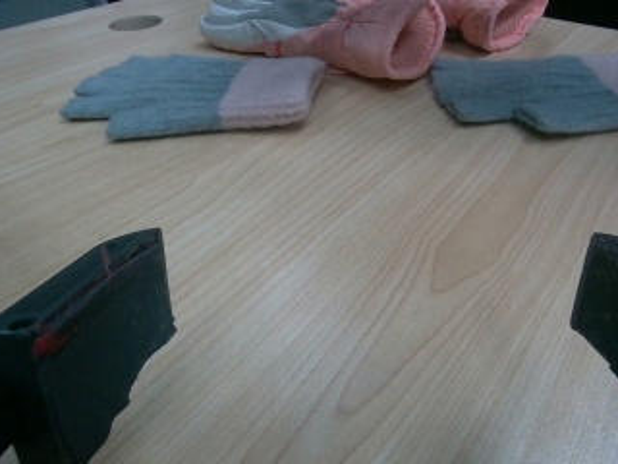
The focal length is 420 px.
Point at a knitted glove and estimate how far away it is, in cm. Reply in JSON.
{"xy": [174, 95], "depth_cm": 26.1}
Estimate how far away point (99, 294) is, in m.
0.069
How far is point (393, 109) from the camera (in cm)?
26.8
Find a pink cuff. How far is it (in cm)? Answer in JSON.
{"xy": [379, 41], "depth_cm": 26.4}
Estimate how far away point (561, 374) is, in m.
0.134
